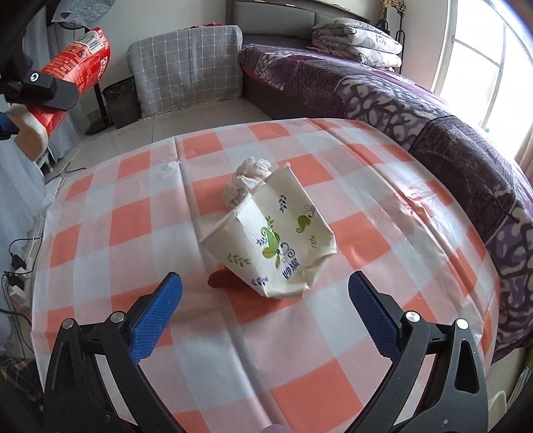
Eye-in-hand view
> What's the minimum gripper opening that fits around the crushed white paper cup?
Around 0.074 m
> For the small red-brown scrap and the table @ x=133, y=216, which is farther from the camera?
The table
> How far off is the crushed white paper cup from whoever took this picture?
Around 0.149 m
